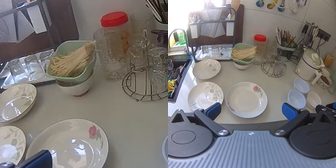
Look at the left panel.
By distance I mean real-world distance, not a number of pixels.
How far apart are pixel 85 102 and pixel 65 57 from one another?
0.465 ft

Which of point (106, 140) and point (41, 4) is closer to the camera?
point (106, 140)

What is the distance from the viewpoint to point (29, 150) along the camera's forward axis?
496 millimetres

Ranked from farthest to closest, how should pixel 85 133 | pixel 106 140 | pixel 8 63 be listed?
pixel 8 63 > pixel 85 133 > pixel 106 140

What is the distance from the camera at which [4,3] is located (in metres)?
0.604

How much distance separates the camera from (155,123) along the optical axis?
49.6 cm

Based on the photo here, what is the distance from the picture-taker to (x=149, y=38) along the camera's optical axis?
0.610m

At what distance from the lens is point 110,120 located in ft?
1.792

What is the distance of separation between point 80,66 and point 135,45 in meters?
0.169

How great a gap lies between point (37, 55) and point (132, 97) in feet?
1.284

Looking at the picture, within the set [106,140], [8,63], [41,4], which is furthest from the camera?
[8,63]

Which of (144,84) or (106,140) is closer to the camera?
(106,140)

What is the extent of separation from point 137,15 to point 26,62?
436 millimetres

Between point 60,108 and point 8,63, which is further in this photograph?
point 8,63

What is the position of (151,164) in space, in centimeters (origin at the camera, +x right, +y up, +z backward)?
(13.8, -16.9, -41.2)

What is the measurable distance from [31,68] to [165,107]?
522mm

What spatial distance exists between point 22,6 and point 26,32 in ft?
0.339

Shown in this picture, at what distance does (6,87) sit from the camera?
80.7 centimetres

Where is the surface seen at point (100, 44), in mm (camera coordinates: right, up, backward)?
(47, 116, -619)

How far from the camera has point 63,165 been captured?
0.468 metres

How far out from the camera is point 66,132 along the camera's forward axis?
0.534 m

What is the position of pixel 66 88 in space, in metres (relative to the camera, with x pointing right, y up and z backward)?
(-0.051, -0.012, -0.610)

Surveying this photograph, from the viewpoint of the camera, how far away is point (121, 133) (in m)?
0.503
